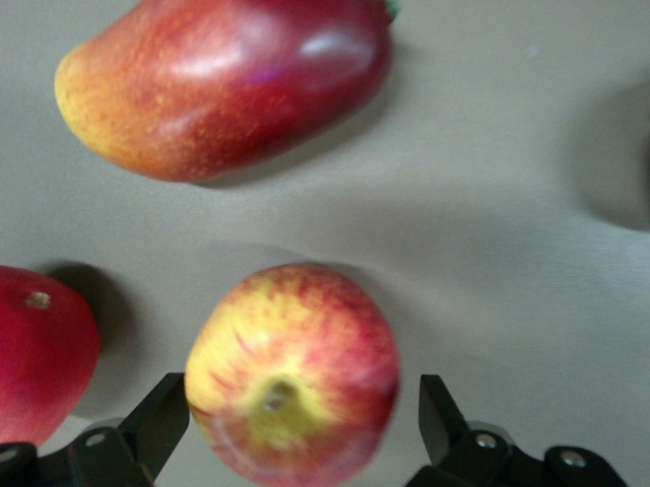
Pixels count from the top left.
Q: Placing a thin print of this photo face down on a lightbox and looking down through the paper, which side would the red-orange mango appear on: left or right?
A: Right.
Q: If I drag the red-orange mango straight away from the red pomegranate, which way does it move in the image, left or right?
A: Right.
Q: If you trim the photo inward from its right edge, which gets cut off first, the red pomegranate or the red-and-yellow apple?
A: The red-and-yellow apple.
